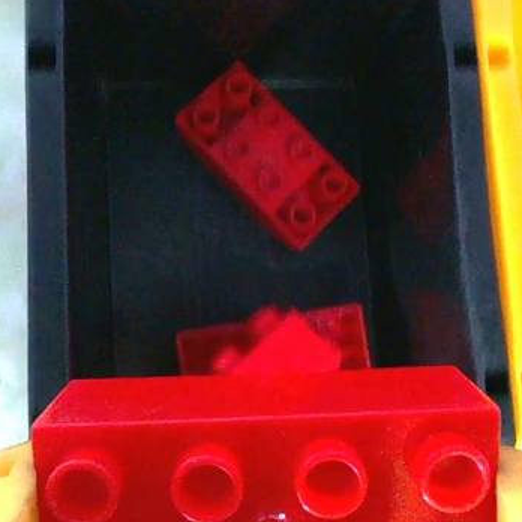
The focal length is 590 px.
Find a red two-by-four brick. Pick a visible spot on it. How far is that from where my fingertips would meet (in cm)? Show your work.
Where the fingertips would meet: at (267, 443), depth ≈ 9.5 cm
Red two-by-four brick: at (261, 477), depth ≈ 7.4 cm
Ahead = object depth - fingertip depth = 7.4 - 9.5 = -2.1 cm
Right of the fingertips ≈ -0.1 cm
Down from the fingertips ≈ -0.2 cm
Distance = sqrt(ahead^2 + right^2 + down^2) = sqrt((-2.1)^2 + (-0.1)^2 + (-0.2)^2) = 2.1 cm
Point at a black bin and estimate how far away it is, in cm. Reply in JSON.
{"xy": [50, 201], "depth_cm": 14.2}
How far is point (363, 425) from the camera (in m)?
0.074
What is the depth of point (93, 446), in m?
0.074
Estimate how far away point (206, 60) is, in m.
0.207
